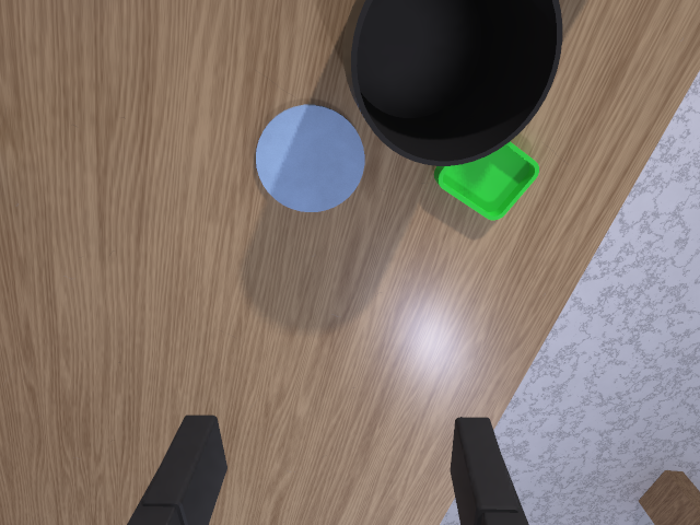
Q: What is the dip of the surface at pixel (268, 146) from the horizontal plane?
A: 0 deg
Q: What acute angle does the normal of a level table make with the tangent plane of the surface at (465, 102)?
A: 7 deg
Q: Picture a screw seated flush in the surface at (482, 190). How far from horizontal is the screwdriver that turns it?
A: 90 deg
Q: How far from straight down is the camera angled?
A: 30 deg
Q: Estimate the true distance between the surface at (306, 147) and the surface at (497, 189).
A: 17.6 centimetres
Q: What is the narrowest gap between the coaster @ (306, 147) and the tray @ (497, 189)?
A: 6.4 centimetres
